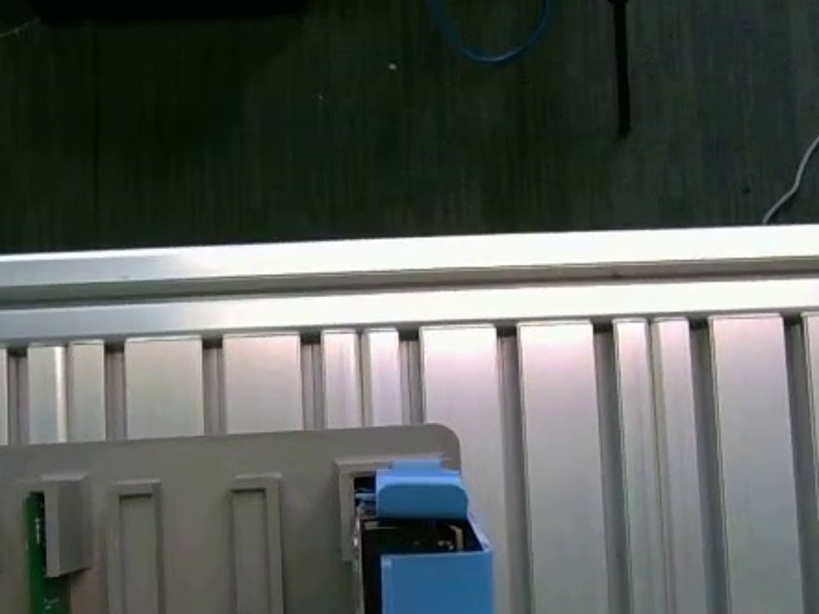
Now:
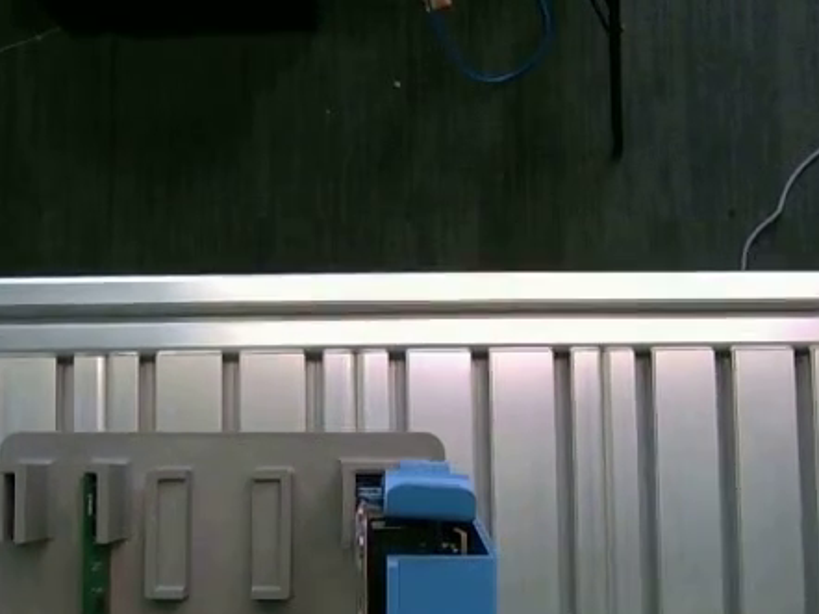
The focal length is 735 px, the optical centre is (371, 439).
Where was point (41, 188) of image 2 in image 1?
[23, 187]
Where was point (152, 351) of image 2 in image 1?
[120, 339]
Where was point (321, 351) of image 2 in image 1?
[319, 332]
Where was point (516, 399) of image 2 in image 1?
[548, 381]
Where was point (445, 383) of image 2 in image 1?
[468, 365]
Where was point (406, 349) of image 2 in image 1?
[420, 327]
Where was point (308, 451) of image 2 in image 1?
[298, 454]
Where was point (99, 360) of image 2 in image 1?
[57, 352]
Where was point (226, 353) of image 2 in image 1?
[207, 338]
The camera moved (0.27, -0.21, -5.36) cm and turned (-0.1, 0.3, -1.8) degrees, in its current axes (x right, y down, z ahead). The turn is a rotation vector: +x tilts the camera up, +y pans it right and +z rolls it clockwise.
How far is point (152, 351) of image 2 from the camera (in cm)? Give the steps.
Same point in image 1: (120, 339)
Lens distortion: small
Without the rotation = (120, 339) rotated by (0.1, -0.3, 1.8) degrees = (119, 330)
Parallax in x = 119 - 152 = -33 px
Pixels from centre = 119 - 371 = -252 px
Depth = (focal length * move right - pixels from centre * move ahead) / parallax = (735 * 0.27 - (-252) * (-5.36)) / (-33) = (198.45 - 1350.72) / (-33) = -1152.27 / (-33) = 34.9 cm
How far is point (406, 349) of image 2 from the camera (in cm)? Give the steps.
Same point in image 1: (420, 327)
Lens distortion: small
Without the rotation = (420, 327) rotated by (0.1, -0.3, 1.8) degrees = (420, 327)
Parallax in y = 327 - 349 = -22 px
Pixels from centre = 327 - 439 = -112 px
Depth = (focal length * move down - pixels from centre * move ahead) / parallax = (735 * (-0.21) - (-112) * (-5.36)) / (-22) = (-154.35 - 600.32) / (-22) = -754.67 / (-22) = 34.3 cm
